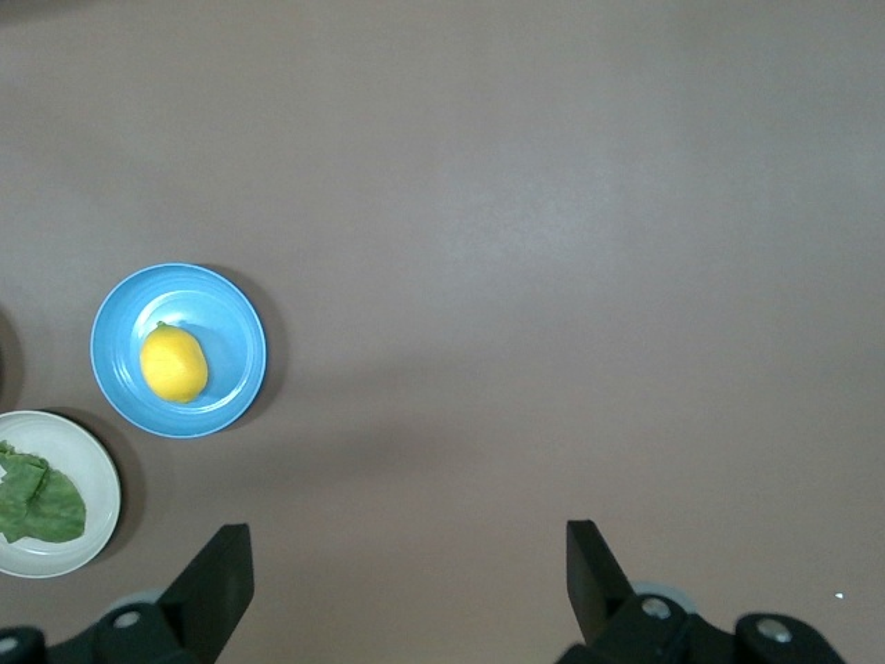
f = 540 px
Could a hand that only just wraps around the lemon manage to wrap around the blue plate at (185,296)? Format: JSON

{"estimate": "no"}

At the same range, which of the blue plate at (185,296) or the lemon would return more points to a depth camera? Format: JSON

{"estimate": "the blue plate"}

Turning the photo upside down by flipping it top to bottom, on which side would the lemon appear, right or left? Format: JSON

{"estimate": "left"}

